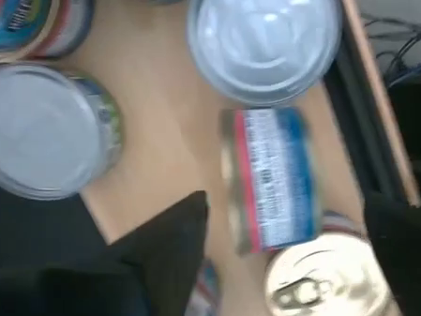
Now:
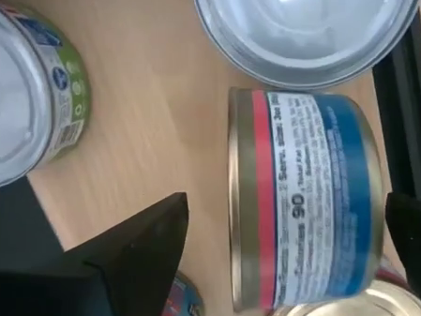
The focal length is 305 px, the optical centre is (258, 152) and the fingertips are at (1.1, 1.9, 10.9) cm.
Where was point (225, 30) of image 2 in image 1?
[213, 71]
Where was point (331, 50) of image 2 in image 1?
[285, 76]
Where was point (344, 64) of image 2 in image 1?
[295, 85]
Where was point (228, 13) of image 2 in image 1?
[214, 60]
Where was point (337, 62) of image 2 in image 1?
[290, 84]
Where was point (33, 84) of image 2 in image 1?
[88, 123]
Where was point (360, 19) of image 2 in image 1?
[301, 53]
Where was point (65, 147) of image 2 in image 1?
[108, 164]
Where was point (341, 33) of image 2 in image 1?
[291, 64]
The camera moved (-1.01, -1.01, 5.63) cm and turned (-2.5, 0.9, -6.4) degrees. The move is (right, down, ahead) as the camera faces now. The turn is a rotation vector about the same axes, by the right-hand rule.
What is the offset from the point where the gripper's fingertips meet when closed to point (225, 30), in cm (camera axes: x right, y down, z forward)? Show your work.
Same point in image 1: (213, 71)
Lens distortion: small
With the camera's turn undone = (213, 71) rotated by (2.5, -0.9, 6.4) degrees = (218, 52)
Parallax in y = 52 - 30 = 22 px
Pixels from centre = 52 - 152 = -100 px
Depth = (focal length × move down - pixels from centre × move ahead) / parallax = (305 × (-1.01) - (-100) × 5.63) / 22 = (-308.05 - (-563)) / 22 = 254.95 / 22 = 11.6 cm
Right of the camera = (x - centre x) × depth / focal length = (225 - 258) × 11.6 / 305 = -1.3 cm
Down from the camera = (y - centre y) × depth / focal length = (30 - 152) × 11.6 / 305 = -4.6 cm
Offset = (right, down, depth) - fingertips = (-1.3, -4.6, 11.6) - (1.1, 1.9, 10.9) = (-2.4, -6.5, 0.7) cm
Would closing now pinch that exact spot? no
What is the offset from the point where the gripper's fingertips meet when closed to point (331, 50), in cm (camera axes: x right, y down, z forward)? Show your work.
Same point in image 1: (285, 76)
Lens distortion: small
With the camera's turn undone = (285, 76) rotated by (2.5, -0.9, 6.4) degrees = (290, 65)
Parallax in x = 290 - 331 = -41 px
Pixels from centre = 290 - 258 = 32 px
Depth = (focal length × move right - pixels from centre × move ahead) / parallax = (305 × (-1.01) - 32 × 5.63) / (-41) = (-308.05 - 180.16) / (-41) = -488.21 / (-41) = 11.9 cm
Right of the camera = (x - centre x) × depth / focal length = (331 - 258) × 11.9 / 305 = 2.8 cm
Down from the camera = (y - centre y) × depth / focal length = (50 - 152) × 11.9 / 305 = -4.0 cm
Offset = (right, down, depth) - fingertips = (2.8, -4.0, 11.9) - (1.1, 1.9, 10.9) = (1.7, -5.9, 1.0) cm
Would closing now pinch that exact spot? no
